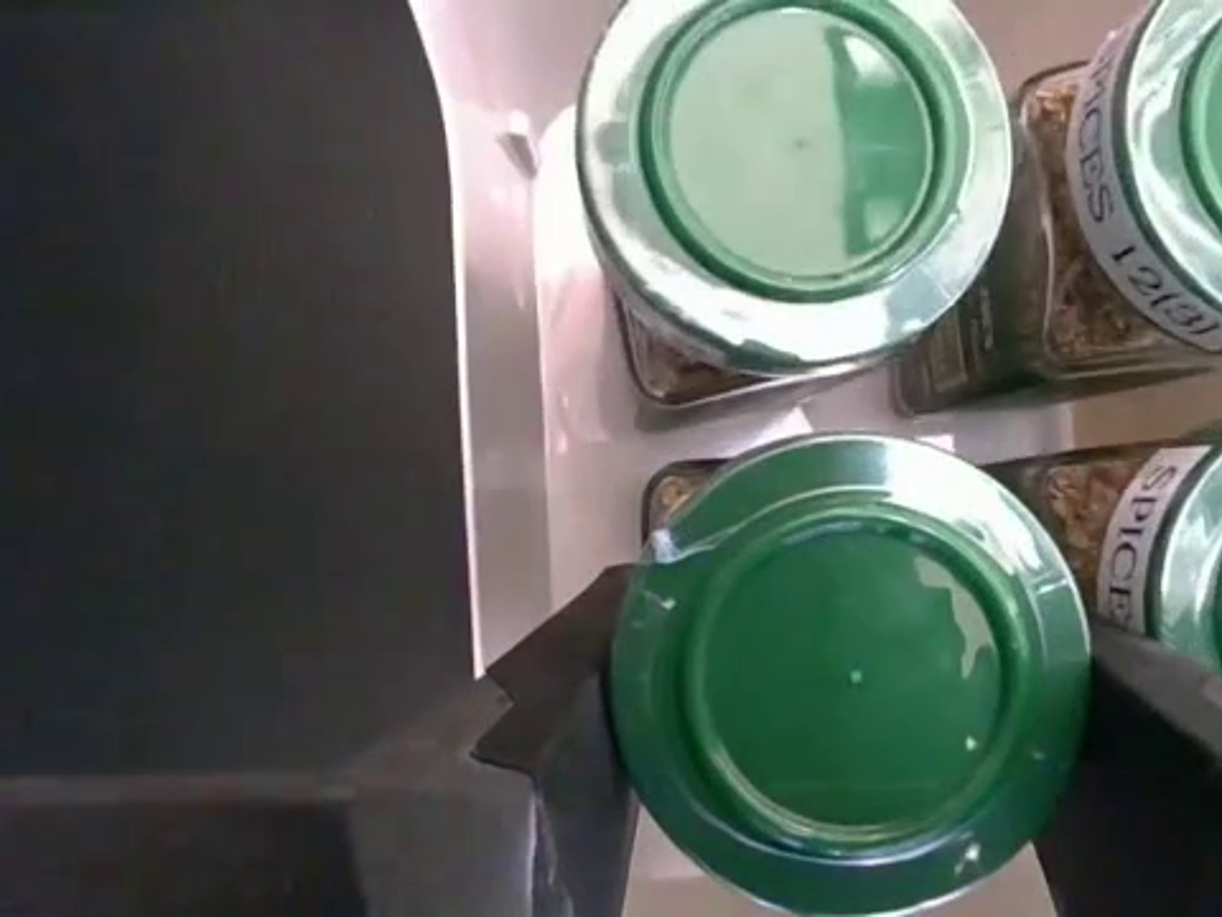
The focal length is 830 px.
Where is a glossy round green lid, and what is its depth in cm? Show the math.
Location: (851, 645)
Edges: (614, 675), (1085, 675)
Apparent size = 1085 - 614 = 471 px
Physical size ≈ 4.5 cm
Distance = focal length · physical size / apparent size = 830 · 4.5 / 471 = 7.9 cm
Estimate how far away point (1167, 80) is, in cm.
8.4
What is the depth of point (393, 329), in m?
0.189
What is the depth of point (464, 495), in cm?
18.8
